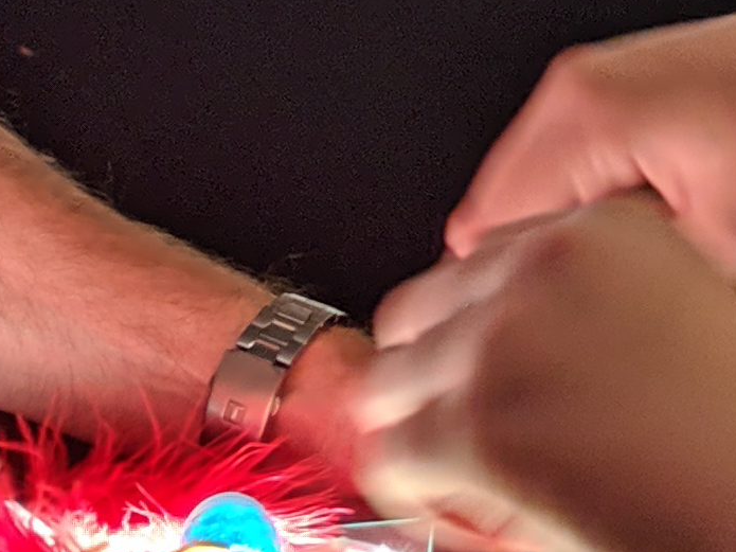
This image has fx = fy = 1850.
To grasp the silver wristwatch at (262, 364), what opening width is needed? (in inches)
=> Approximately 0.9 in.
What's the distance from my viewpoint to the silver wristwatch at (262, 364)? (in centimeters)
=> 66.3 cm or so.
